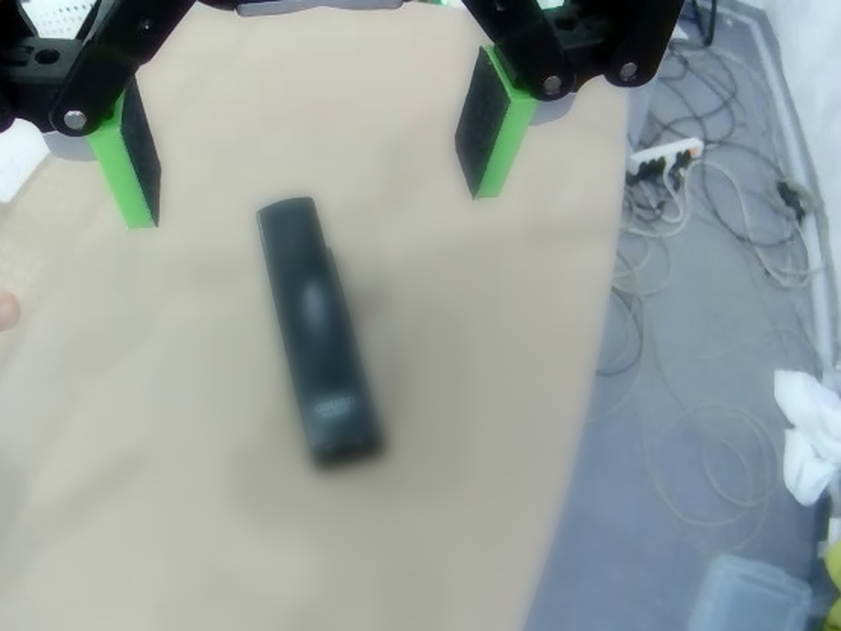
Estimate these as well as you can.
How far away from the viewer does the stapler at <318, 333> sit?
220 mm.
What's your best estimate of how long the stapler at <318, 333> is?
118 mm.
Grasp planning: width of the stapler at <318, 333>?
28 mm.
